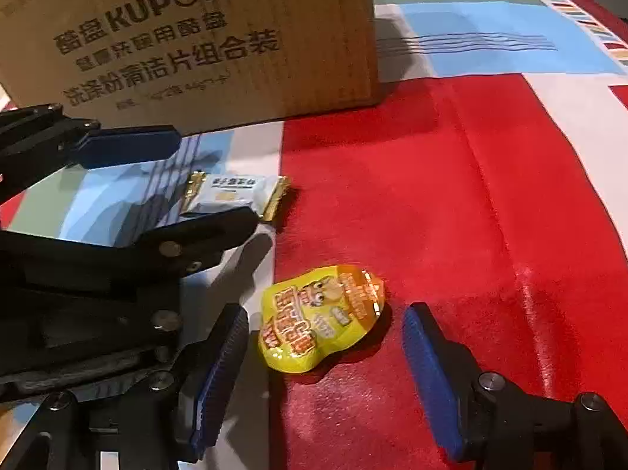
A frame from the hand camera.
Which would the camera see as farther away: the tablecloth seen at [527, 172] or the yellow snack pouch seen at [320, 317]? tablecloth
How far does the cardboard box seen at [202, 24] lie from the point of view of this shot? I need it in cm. 14.9
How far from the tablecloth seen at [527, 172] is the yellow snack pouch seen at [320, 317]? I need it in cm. 12.1
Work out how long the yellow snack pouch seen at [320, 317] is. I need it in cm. 4.5
